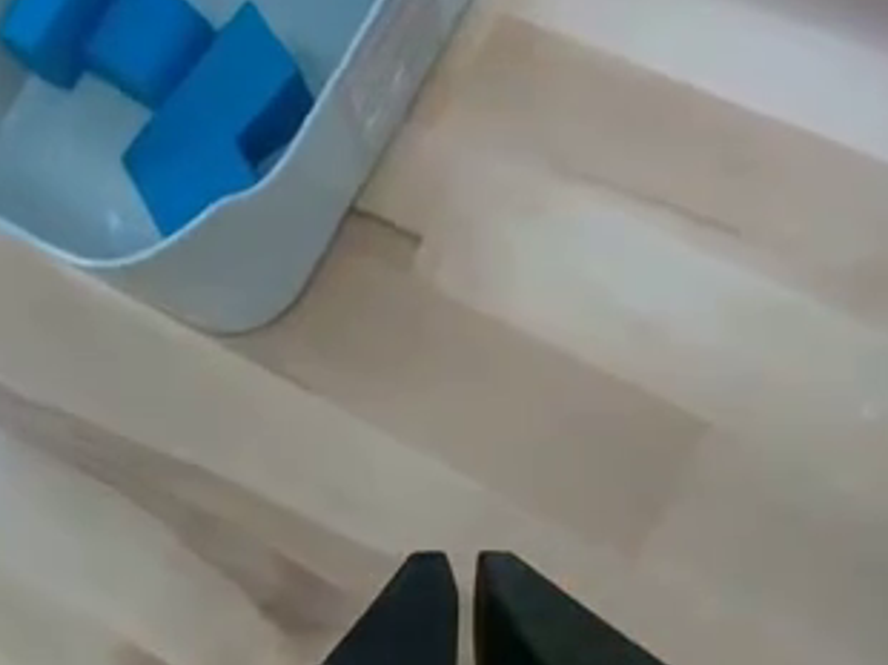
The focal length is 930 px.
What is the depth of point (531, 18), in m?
0.28
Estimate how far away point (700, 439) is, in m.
0.25
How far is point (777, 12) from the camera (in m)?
0.27
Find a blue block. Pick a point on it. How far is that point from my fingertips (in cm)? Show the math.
Where the fingertips would meet: pixel (481, 601), depth ~ 10.9 cm
Blue block: pixel (150, 35), depth ~ 28.4 cm
Forward = object depth - fingertip depth = 28.4 - 10.9 = 17.5 cm
Right of the fingertips ~ -8.4 cm
Down from the fingertips ~ -14.3 cm
Total distance = sqrt(forward**2 + right**2 + down**2) = sqrt(17.5**2 + (-8.4)**2 + (-14.3)**2) = 24.1 cm
